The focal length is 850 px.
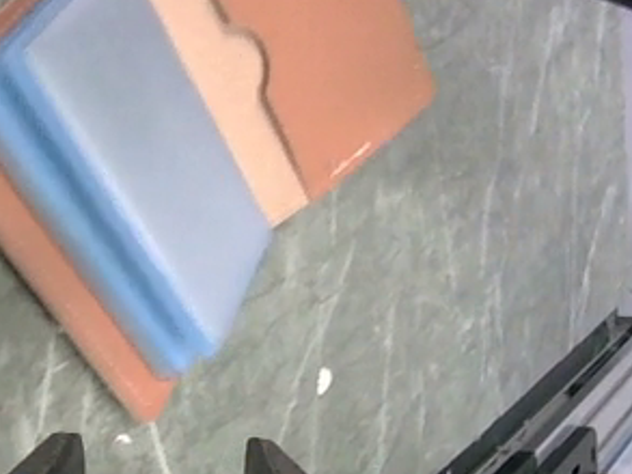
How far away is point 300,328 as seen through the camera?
0.30 m

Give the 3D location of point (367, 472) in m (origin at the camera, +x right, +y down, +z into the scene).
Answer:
(0.021, 0.094, 0.338)

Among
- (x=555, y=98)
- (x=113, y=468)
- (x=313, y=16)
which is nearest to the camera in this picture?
(x=113, y=468)

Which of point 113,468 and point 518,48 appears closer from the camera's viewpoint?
point 113,468

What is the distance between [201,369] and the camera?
25.5 centimetres

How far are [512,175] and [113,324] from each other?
0.31 m

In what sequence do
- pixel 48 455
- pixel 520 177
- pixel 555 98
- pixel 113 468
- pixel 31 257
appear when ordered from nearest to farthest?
pixel 48 455 < pixel 31 257 < pixel 113 468 < pixel 520 177 < pixel 555 98

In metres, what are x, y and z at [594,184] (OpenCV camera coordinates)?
(0.178, -0.032, 0.598)

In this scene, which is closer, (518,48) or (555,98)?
(518,48)

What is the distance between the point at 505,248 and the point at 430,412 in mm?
115

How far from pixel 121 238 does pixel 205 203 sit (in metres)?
0.03

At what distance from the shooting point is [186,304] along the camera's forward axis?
0.716 feet

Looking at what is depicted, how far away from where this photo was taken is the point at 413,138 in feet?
1.24

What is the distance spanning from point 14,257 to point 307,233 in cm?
13.2

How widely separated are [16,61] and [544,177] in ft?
1.27

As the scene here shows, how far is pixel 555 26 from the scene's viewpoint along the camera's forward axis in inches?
21.11

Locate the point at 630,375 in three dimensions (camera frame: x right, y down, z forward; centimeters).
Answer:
(23.3, 10.6, 67.1)

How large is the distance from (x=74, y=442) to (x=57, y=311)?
76mm

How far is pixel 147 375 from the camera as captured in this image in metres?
0.22

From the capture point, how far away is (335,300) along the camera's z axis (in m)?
0.32

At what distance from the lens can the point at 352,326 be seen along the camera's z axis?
331mm

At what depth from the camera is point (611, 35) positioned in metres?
0.63

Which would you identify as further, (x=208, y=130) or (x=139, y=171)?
(x=208, y=130)
